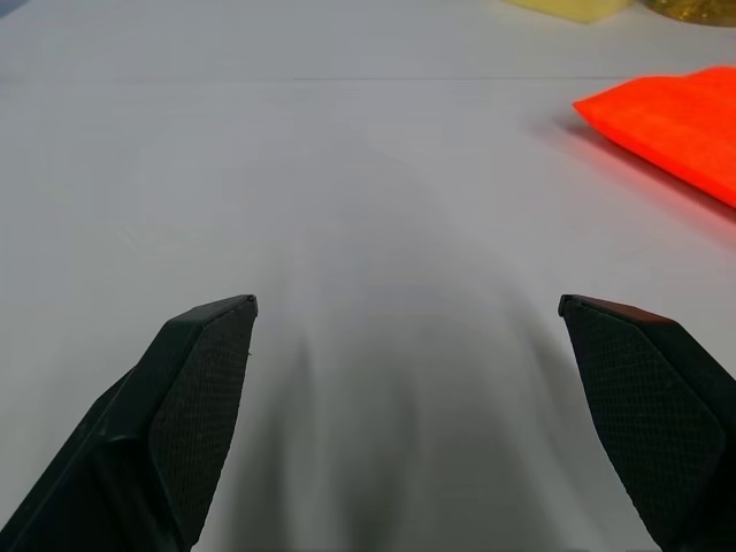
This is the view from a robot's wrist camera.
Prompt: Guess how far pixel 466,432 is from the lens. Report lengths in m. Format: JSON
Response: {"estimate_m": 0.120}

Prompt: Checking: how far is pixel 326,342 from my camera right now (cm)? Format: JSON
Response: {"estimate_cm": 14.0}

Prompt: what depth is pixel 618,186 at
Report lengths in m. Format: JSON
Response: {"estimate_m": 0.200}

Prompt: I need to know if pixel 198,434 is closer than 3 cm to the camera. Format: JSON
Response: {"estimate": false}

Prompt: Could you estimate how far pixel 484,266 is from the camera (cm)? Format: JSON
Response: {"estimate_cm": 16.3}

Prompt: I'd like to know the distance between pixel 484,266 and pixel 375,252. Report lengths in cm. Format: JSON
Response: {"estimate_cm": 4.0}

